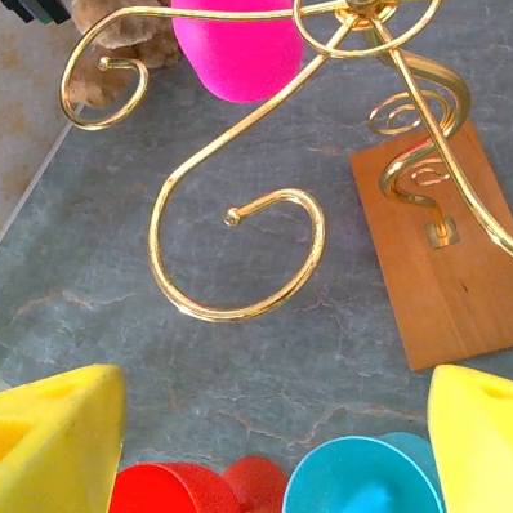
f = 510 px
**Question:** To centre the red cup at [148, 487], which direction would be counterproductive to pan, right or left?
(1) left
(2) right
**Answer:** 2

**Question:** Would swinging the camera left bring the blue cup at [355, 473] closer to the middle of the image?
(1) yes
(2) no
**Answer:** 2

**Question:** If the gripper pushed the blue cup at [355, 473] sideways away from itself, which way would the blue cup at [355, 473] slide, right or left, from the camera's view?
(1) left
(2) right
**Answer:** 2

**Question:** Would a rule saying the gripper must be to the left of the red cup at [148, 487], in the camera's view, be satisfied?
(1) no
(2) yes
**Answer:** 1

